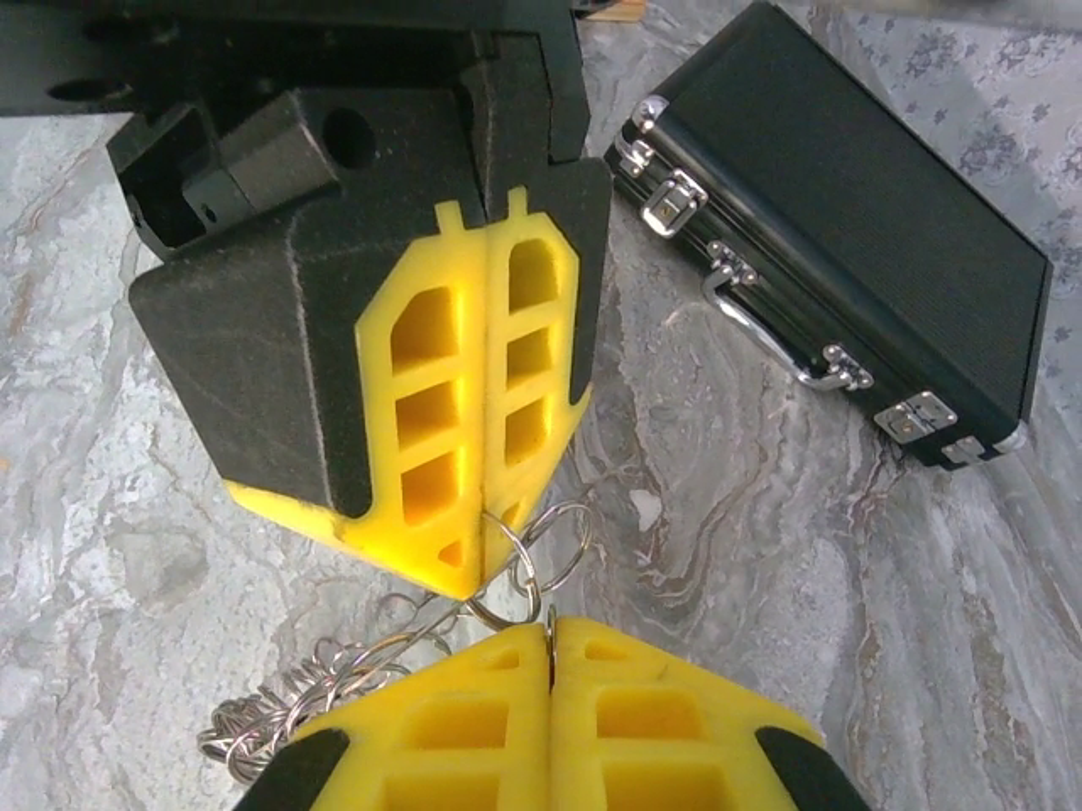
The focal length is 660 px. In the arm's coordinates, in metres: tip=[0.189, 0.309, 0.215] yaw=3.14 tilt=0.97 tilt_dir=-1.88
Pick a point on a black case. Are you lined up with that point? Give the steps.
Black case: at (851, 252)
Spot straight below the gripper: (349, 711)
Error right in the picture ≈ 0.248 m
Error up in the picture ≈ 0.238 m
Picture right, in the arm's axes = (cos(yaw), sin(yaw)) = (cos(3.14), sin(3.14)) = (-1.000, 0.002)
Picture up, in the arm's axes = (-sin(yaw), cos(yaw)) = (-0.002, -1.000)
Move = error right × picture right + error up × picture up = 0.248 × (-1.000, 0.002) + 0.238 × (-0.002, -1.000) = (-0.248, -0.238) m
Target = tip + move = (0.189, 0.309) + (-0.248, -0.238) = (-0.059, 0.071) m
Length of the move = √((-0.248)² + (-0.238)²) = 0.344 m
Lined up (within 0.02 m)? 0.344 ≥ 0.02, so no
